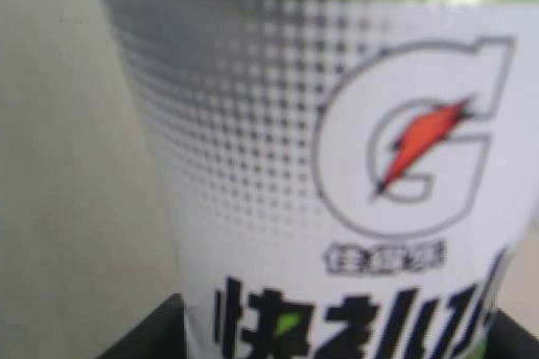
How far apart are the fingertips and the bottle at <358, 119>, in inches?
3.0 inches
